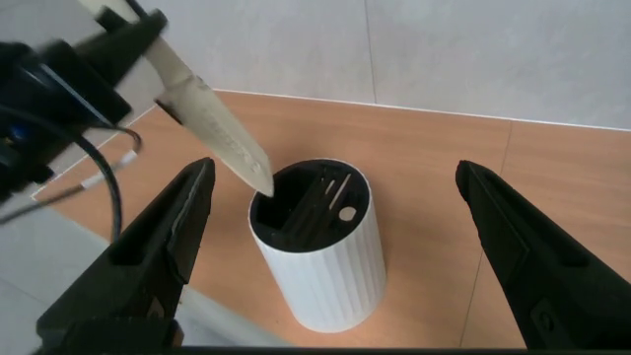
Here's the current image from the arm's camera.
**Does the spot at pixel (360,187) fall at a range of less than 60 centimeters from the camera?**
yep

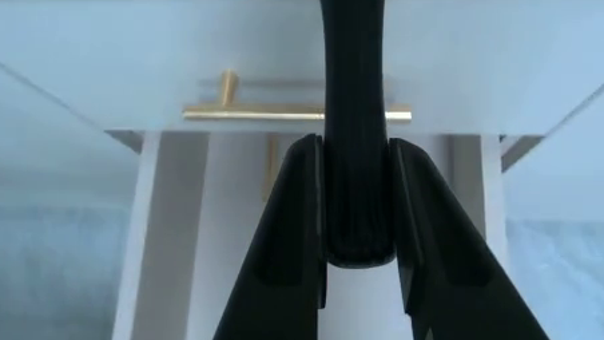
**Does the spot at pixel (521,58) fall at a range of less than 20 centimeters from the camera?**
nope

